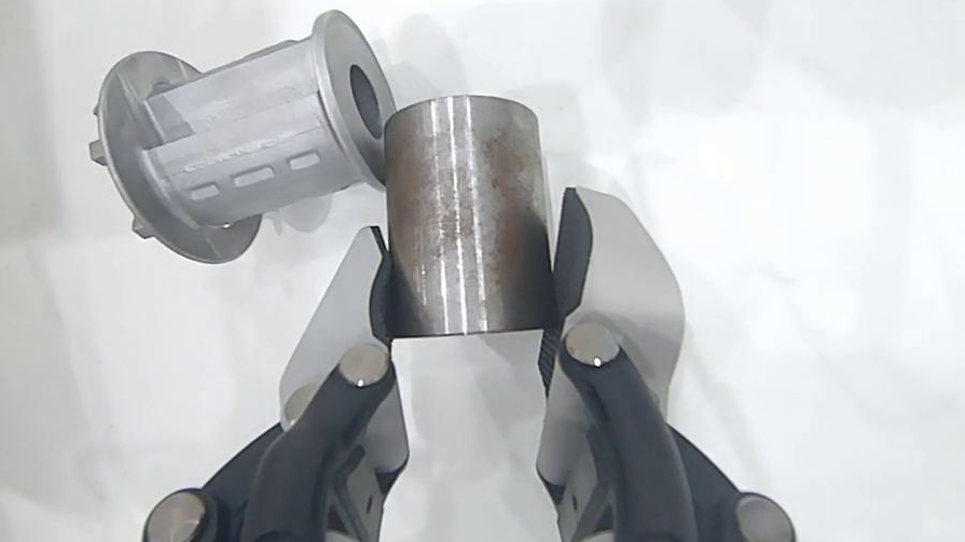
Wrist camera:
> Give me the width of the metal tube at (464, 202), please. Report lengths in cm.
3.4 centimetres
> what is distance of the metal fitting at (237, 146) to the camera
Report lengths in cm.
12.4 centimetres
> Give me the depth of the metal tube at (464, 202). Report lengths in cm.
10.7 centimetres
